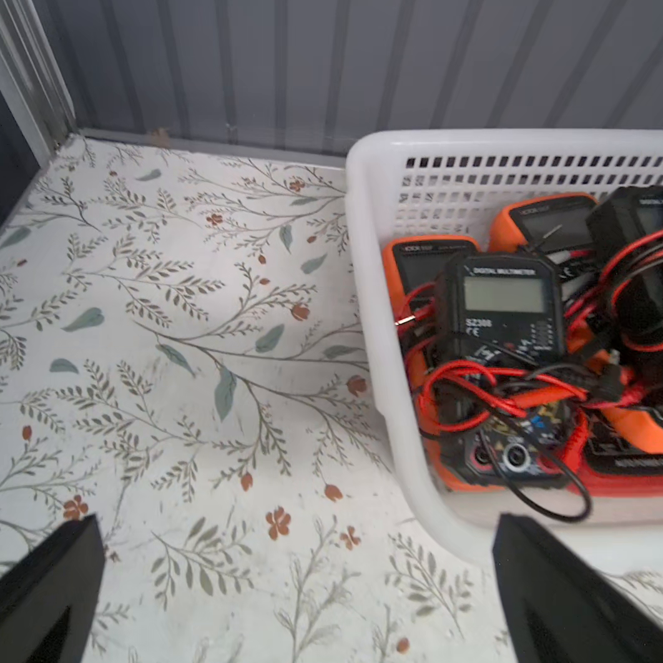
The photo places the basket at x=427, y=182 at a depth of 332 millimeters.
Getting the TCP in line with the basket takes 108 millimeters right and 16 millimeters up.
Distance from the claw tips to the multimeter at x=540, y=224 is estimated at 288 millimeters.
